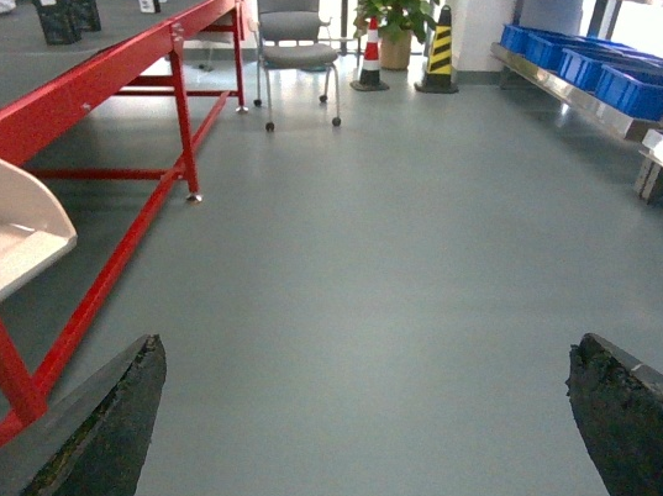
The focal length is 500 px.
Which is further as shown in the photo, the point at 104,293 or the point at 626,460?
the point at 104,293

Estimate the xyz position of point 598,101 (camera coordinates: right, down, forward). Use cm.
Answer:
(137.0, -75.5, 256.4)

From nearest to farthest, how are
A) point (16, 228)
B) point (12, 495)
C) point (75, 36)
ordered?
point (12, 495), point (16, 228), point (75, 36)

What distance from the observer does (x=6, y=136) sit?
0.93 meters

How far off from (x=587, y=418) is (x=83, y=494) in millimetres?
86

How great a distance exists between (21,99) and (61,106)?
0.342ft

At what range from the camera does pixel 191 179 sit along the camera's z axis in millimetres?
2316

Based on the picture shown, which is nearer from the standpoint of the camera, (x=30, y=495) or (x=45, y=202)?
(x=30, y=495)

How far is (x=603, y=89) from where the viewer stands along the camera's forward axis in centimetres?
259.9

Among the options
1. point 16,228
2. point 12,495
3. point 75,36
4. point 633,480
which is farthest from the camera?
point 75,36

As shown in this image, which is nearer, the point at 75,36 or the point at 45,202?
the point at 45,202

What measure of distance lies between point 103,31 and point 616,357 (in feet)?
6.39

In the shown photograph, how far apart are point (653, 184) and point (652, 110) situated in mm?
348

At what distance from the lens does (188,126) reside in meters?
2.18

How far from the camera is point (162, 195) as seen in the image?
83.99 inches

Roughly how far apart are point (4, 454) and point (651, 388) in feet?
0.33

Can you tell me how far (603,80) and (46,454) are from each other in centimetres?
307.0

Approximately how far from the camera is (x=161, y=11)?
2.08 metres

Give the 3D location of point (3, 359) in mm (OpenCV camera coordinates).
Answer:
(-633, 216, 931)

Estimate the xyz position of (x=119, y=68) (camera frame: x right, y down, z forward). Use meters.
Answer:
(-0.620, -0.526, 1.421)

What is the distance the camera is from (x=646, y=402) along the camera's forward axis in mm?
80

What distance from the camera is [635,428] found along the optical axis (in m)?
0.08

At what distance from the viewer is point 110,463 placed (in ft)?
0.25
